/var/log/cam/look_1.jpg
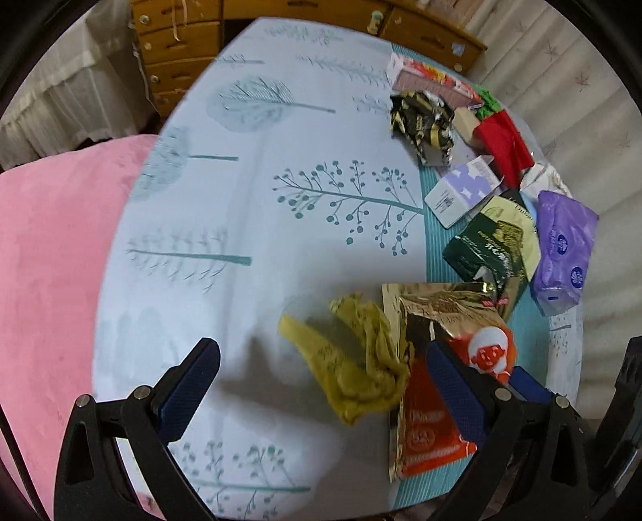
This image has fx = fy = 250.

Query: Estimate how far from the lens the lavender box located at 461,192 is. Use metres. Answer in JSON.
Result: {"result_m": 0.167}
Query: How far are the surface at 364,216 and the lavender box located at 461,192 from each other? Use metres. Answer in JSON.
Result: {"result_m": 0.083}
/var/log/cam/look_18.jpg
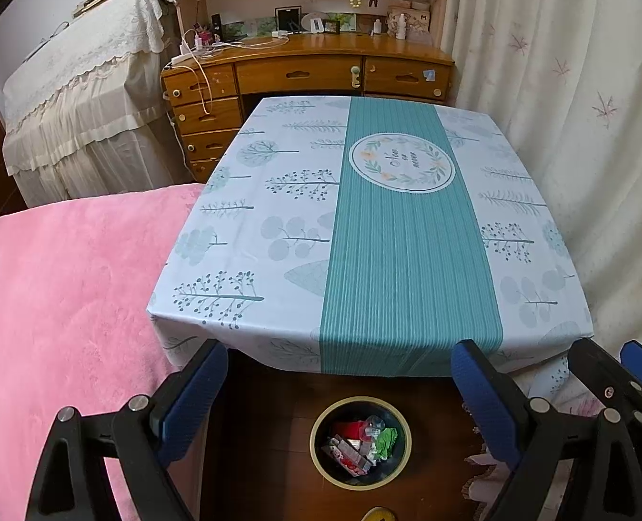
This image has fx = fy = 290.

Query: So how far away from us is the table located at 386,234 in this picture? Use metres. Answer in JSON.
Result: {"result_m": 0.412}
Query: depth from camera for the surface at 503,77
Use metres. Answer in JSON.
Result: {"result_m": 0.585}
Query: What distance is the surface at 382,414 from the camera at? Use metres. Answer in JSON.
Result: {"result_m": 0.673}
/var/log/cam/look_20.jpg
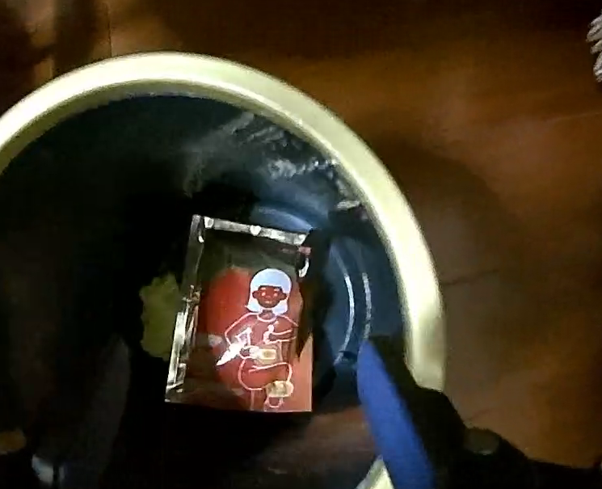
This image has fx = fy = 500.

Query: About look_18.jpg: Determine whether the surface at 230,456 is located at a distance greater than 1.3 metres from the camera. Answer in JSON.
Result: {"result": false}
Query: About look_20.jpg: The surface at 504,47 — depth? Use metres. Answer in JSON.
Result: {"result_m": 0.406}
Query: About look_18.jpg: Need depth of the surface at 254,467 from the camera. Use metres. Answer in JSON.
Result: {"result_m": 0.743}
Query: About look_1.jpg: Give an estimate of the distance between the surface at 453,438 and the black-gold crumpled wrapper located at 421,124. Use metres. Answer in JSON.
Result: {"result_m": 0.253}
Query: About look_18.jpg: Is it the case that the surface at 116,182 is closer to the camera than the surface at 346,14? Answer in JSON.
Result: {"result": false}
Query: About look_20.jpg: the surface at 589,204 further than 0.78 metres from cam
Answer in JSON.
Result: {"result": false}
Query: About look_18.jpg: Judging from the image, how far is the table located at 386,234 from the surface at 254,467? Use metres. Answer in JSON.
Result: {"result_m": 0.822}
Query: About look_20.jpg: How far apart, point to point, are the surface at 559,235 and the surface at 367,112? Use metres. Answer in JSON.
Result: {"result_m": 0.204}
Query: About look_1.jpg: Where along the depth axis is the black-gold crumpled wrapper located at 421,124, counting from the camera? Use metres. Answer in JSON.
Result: {"result_m": 0.169}
